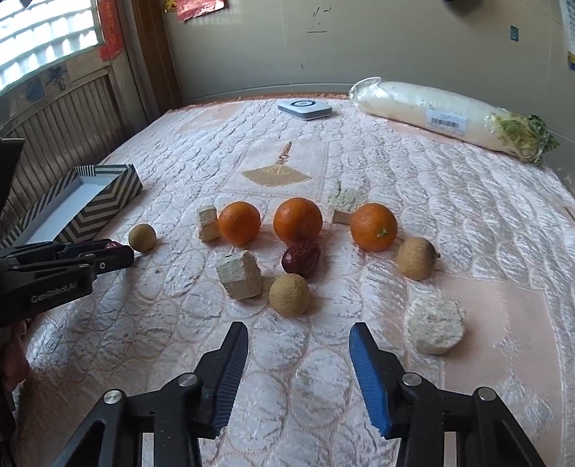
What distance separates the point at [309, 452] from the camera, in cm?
Somewhere near 9.0 centimeters.

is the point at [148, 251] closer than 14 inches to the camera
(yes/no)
yes

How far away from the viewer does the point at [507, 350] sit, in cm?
I'd say 10.4 centimeters.

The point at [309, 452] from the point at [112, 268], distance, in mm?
Roughly 187 millimeters.

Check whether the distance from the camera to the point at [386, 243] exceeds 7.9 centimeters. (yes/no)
yes

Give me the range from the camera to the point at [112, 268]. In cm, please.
Looks like 17.3 centimeters.

